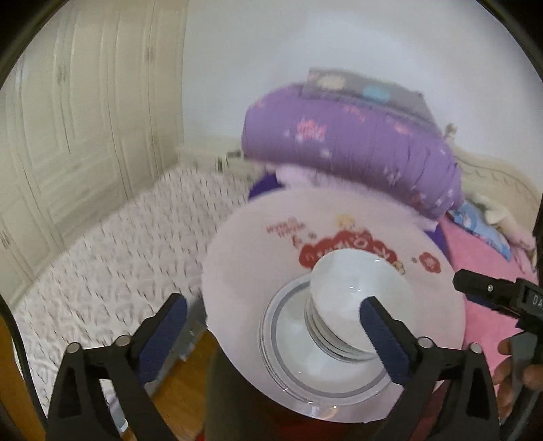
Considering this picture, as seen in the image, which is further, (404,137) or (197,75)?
(197,75)

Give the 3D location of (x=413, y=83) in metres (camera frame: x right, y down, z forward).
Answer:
(0.781, -0.826, 0.763)

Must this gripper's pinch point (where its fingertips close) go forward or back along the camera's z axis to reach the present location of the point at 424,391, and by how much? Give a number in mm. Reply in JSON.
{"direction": "back", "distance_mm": 91}

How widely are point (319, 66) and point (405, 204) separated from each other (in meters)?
0.914

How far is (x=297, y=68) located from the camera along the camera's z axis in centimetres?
97.9

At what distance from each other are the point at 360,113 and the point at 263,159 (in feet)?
1.274

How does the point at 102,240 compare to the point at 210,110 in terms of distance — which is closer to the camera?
the point at 102,240

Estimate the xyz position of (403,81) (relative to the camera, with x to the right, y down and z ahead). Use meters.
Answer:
(0.726, -0.834, 0.785)

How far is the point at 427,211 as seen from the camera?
58.7cm

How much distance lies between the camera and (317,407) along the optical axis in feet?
0.744

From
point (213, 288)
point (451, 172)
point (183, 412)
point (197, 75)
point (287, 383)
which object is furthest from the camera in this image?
point (197, 75)

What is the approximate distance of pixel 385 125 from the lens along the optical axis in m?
0.603

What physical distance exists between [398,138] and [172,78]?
1.630m

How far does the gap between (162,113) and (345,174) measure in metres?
1.641

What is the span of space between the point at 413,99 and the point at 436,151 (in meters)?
0.338

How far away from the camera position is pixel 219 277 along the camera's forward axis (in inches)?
15.57

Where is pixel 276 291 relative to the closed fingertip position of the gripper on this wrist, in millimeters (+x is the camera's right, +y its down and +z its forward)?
(15, 62, 252)

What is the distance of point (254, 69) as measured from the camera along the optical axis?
3.503 ft

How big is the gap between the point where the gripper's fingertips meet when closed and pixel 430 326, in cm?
41.5

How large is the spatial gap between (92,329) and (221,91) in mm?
1558

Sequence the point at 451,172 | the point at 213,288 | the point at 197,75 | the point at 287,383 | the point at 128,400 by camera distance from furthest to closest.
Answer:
the point at 197,75 > the point at 451,172 > the point at 213,288 > the point at 287,383 > the point at 128,400

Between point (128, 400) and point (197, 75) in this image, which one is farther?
point (197, 75)

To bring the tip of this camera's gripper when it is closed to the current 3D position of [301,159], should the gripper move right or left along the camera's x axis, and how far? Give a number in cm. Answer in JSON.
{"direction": "right", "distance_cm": 10.4}

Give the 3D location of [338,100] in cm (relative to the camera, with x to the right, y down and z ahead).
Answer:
(26.4, -51.2, 67.6)

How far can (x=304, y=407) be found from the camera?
0.228 meters

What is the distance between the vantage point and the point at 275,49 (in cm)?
93.8

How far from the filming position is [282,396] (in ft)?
0.783
